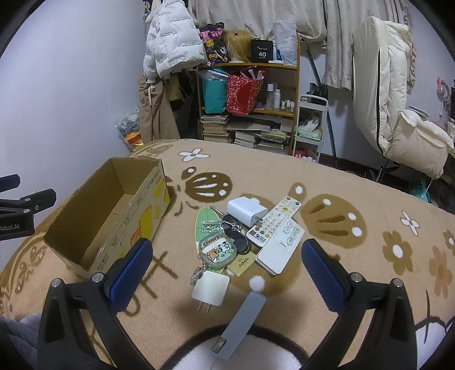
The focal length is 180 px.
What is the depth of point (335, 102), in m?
1.017
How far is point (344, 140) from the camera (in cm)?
115.0
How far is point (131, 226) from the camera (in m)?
0.229
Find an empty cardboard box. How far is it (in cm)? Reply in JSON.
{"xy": [85, 211], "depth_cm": 26.5}
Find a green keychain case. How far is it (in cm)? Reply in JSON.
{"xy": [218, 254], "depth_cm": 25.5}
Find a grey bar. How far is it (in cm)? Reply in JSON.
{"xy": [242, 323], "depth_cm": 18.0}
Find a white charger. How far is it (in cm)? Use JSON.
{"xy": [246, 211], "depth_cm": 31.3}
